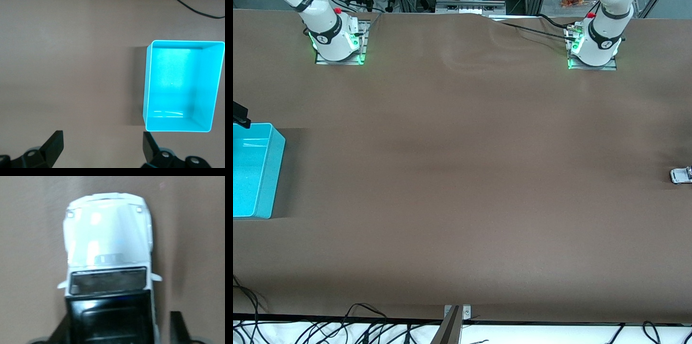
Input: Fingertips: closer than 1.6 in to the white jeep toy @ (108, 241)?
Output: No.
